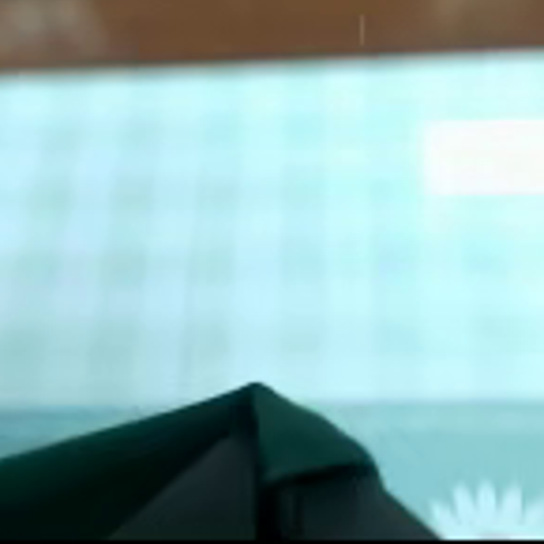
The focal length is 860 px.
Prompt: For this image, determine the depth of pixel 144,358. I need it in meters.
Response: 0.719 meters.

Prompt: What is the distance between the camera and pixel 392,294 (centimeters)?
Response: 74.1 centimeters, roughly.

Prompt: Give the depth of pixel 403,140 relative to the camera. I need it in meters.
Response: I'd say 0.825 meters.

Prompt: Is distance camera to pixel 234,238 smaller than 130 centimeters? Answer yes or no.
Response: yes

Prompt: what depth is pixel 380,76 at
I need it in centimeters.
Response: That's 86.5 centimeters.

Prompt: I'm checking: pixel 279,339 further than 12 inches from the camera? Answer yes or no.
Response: yes

